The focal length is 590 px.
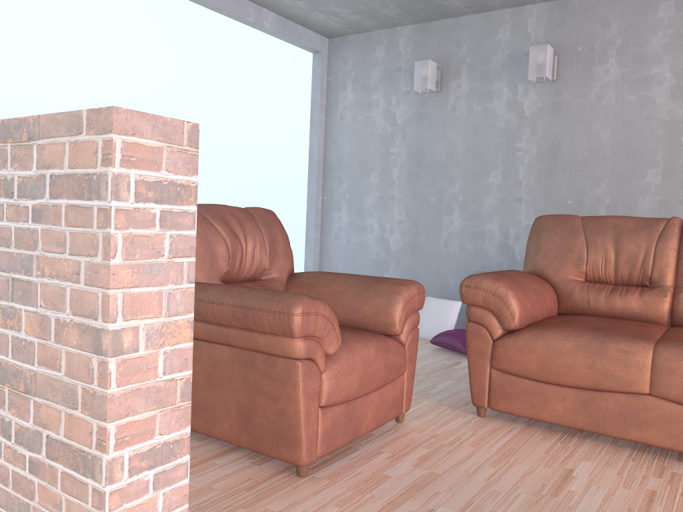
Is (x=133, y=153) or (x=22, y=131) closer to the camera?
(x=133, y=153)

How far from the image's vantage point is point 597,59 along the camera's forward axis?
399 cm

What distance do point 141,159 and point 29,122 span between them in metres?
0.30

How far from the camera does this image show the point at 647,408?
230cm

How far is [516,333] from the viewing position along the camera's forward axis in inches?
102

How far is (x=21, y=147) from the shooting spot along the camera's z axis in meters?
1.23

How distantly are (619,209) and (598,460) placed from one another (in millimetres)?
2174

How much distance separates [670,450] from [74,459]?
2.27 m

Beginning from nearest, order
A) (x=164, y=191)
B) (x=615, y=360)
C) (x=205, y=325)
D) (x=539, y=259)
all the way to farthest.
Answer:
(x=164, y=191) < (x=205, y=325) < (x=615, y=360) < (x=539, y=259)

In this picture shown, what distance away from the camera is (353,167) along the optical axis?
5.11m

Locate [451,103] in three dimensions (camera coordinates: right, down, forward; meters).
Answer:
(0.86, -1.18, 4.59)

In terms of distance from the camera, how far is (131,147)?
1.08 metres

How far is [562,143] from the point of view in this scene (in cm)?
413

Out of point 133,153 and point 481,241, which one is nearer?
point 133,153

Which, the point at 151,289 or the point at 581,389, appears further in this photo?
the point at 581,389

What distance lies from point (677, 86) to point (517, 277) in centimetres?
191

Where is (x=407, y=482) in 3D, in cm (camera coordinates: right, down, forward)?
(22, 76, 200)

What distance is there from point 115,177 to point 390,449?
1618 millimetres

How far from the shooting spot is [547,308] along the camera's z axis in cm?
293

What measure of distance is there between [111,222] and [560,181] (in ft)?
12.1

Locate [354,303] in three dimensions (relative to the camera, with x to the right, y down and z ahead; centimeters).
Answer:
(6, 20, 255)

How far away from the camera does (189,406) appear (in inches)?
48.8

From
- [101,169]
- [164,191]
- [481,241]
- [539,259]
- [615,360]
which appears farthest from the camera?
[481,241]
